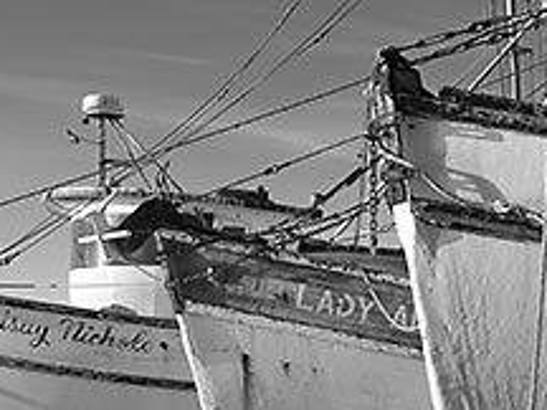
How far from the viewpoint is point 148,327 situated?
62.5 ft

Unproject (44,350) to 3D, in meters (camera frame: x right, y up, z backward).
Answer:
(-3.70, -2.38, -18.64)

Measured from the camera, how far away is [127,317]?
19.0 meters

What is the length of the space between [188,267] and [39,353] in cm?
442

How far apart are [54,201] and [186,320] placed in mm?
7944

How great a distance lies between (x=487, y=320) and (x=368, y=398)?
22.2ft

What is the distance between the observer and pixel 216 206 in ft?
70.8

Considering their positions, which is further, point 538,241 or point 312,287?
point 312,287

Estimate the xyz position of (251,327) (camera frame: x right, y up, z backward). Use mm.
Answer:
(-288, -1655, -15220)

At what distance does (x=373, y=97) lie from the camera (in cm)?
897

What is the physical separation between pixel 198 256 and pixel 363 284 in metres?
2.26

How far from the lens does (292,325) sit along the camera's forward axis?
1510 cm

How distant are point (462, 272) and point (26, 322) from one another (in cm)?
1173

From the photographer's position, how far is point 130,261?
20974 millimetres

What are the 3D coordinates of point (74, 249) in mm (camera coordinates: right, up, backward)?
(-3834, -889, -22454)

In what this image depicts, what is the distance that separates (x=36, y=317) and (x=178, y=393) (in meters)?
2.63

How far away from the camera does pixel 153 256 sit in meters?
20.7

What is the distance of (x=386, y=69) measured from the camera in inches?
335

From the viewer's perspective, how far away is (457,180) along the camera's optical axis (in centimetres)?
832
